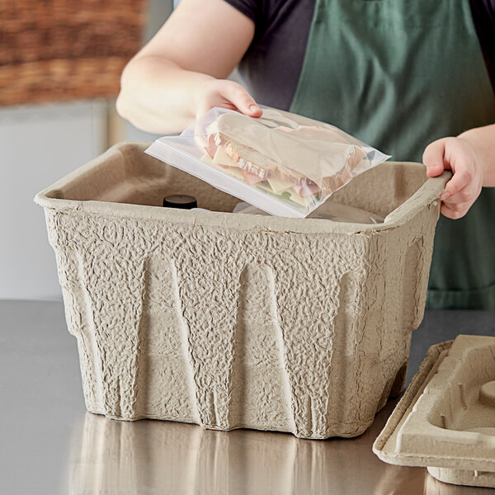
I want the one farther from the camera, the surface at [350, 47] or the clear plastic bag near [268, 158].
the surface at [350, 47]

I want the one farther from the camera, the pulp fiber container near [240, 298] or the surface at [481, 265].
the surface at [481, 265]

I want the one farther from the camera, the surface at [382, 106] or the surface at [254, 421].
the surface at [382, 106]

